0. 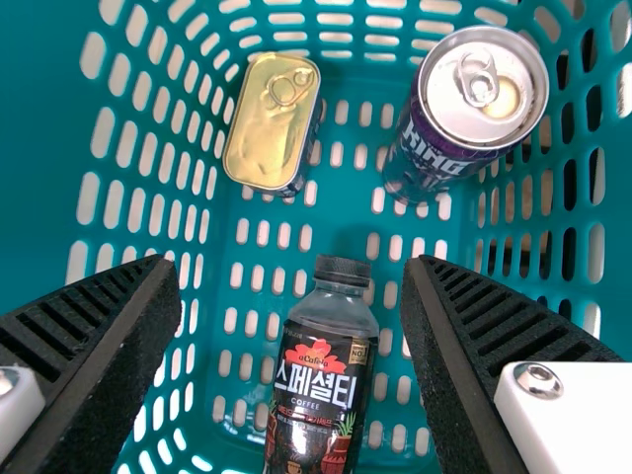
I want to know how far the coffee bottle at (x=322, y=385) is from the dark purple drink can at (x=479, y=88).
18.8 cm
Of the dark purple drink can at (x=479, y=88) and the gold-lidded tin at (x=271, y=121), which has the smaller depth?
the dark purple drink can
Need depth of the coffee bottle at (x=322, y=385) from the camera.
24.1 cm
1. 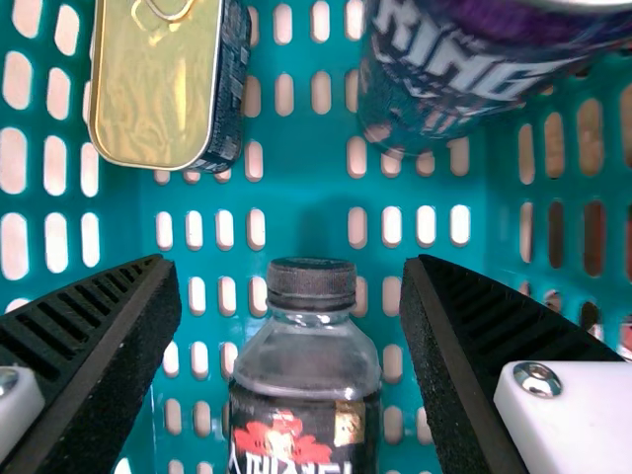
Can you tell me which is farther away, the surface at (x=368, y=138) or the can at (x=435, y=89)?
the surface at (x=368, y=138)
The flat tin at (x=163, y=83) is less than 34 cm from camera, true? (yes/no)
yes
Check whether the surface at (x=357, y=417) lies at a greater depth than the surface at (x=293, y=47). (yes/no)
no
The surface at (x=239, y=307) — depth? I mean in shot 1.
22.0 cm
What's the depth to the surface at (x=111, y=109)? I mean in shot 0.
20.0 cm
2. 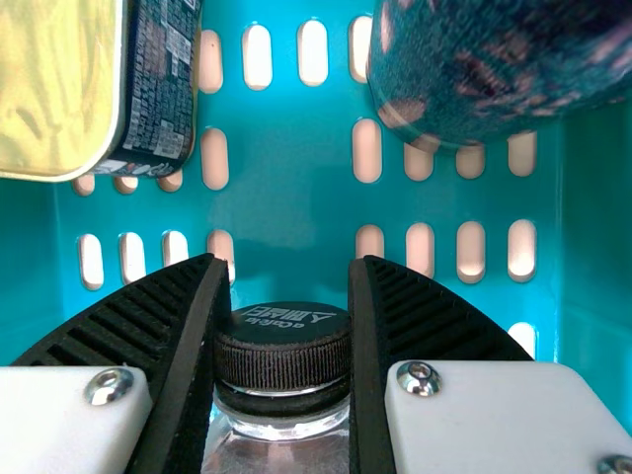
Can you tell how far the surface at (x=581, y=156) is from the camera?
12.5 cm
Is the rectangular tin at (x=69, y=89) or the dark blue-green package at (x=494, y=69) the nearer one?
the dark blue-green package
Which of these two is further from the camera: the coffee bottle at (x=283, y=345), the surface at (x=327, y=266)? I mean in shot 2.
the surface at (x=327, y=266)
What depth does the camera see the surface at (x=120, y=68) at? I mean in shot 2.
9.0 cm
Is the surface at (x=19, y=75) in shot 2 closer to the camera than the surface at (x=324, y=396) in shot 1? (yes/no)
yes
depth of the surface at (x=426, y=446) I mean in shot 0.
29.8 cm
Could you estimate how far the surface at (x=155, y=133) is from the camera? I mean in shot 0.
23.4 cm
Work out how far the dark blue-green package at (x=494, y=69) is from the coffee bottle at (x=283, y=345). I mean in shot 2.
7.2 cm
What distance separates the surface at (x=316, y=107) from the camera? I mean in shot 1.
21.0 cm
